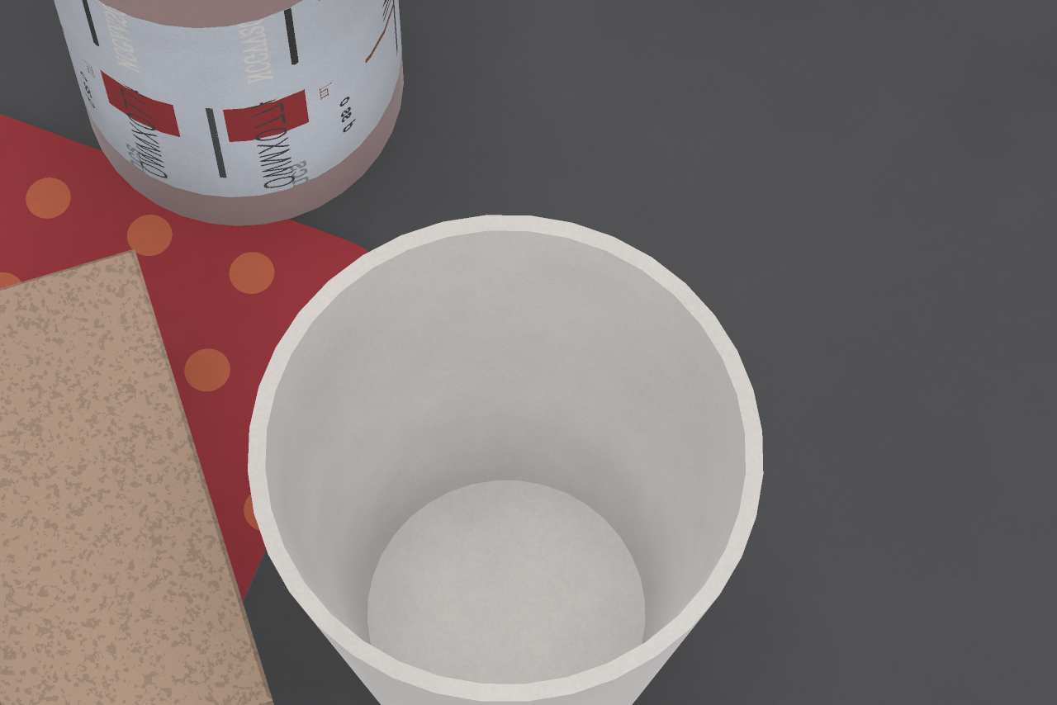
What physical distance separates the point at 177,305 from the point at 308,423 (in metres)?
0.10

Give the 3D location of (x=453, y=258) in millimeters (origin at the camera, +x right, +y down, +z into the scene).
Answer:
(-13, -17, 551)

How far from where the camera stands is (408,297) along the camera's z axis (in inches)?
21.92

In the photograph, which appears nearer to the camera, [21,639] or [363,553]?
[21,639]

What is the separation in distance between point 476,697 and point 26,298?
0.439 feet

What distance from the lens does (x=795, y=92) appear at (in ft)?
2.19

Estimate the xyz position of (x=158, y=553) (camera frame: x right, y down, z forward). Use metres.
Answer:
(-0.068, 0.037, 0.573)

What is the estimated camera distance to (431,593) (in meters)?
0.62

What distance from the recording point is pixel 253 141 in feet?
2.02

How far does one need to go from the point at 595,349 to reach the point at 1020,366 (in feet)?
0.37

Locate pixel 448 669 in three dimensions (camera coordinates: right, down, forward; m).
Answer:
(-0.016, 0.063, 0.616)

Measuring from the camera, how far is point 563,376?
58.8cm

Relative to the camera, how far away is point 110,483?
57.8cm

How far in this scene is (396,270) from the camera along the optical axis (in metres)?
0.55

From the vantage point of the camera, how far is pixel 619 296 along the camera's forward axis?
554 mm

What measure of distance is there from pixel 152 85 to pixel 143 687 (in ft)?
0.38

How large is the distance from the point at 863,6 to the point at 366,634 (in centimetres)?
17.8

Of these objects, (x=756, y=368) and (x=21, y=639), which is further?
(x=756, y=368)

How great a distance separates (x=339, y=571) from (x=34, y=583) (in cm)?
5.9

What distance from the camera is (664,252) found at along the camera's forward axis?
653 mm
